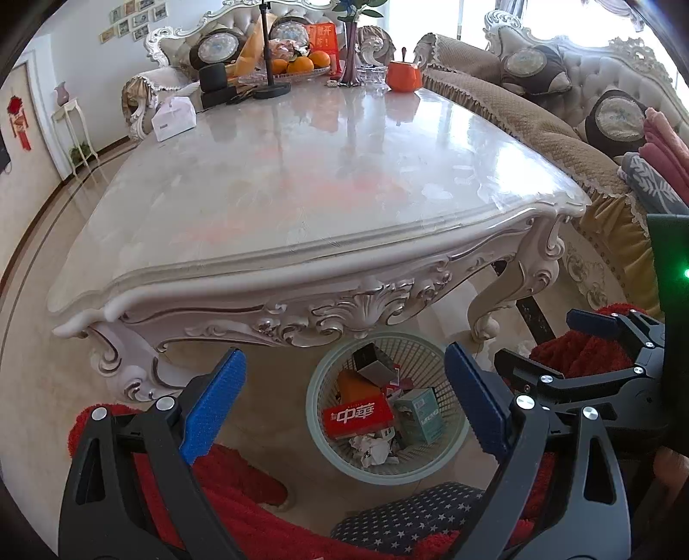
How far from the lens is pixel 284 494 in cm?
41.3

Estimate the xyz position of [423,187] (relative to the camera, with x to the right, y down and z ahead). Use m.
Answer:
(0.078, -0.091, 0.240)

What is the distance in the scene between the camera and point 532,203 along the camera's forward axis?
0.801ft

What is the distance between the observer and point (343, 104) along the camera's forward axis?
1.429 feet

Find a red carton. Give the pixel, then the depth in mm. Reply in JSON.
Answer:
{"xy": [358, 417], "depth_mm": 362}

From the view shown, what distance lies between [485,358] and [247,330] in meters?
0.601

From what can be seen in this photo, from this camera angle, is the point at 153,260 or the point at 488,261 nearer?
the point at 153,260

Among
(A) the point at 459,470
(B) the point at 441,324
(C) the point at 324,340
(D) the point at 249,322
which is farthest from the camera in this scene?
(B) the point at 441,324

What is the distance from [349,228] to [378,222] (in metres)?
0.024

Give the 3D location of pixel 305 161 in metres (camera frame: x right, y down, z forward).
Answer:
(-0.043, -0.132, 0.272)

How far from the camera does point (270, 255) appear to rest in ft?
0.618

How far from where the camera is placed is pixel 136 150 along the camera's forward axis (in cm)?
39.4

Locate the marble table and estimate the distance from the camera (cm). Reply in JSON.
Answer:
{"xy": [302, 172], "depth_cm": 25.6}

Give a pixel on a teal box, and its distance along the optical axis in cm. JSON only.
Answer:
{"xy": [420, 416], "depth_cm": 35.2}

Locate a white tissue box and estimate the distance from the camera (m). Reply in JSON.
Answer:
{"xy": [175, 116], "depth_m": 0.379}

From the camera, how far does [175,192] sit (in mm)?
252

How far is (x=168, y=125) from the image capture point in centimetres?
38.0

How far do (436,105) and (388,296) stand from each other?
45.4 centimetres

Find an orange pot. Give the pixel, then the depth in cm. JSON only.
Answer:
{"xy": [403, 76], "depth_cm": 48.7}

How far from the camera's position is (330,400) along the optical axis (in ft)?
1.380

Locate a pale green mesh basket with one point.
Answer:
(448,444)

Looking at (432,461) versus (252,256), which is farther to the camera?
(432,461)

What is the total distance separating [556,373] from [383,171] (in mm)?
237
